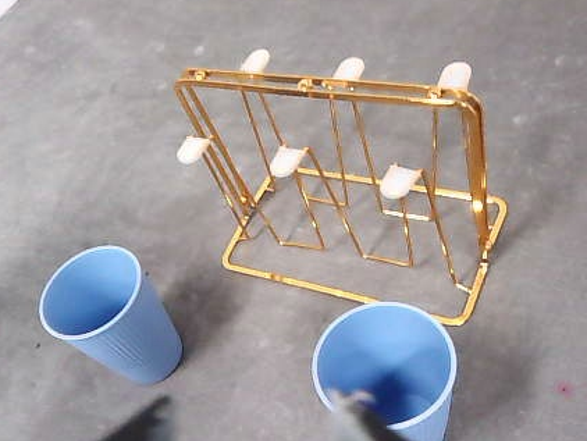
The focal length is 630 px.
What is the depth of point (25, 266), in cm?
65.8
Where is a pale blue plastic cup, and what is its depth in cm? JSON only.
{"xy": [100, 303], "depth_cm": 52.2}
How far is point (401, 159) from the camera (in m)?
0.58
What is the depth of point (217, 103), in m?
0.71
